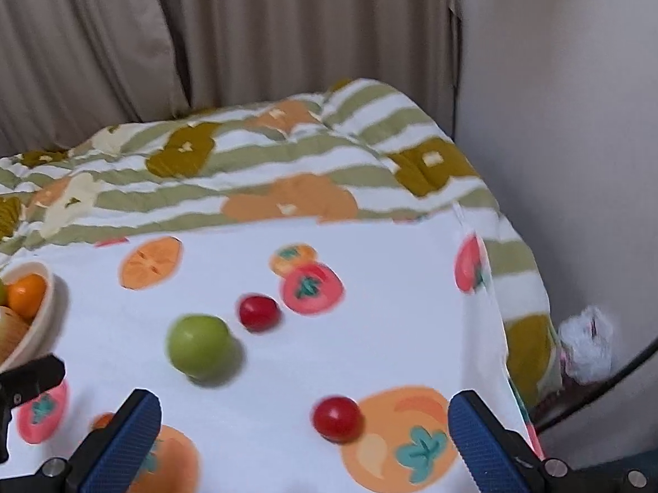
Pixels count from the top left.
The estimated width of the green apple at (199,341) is 0.051 meters.
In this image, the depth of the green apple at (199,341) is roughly 0.243 meters.
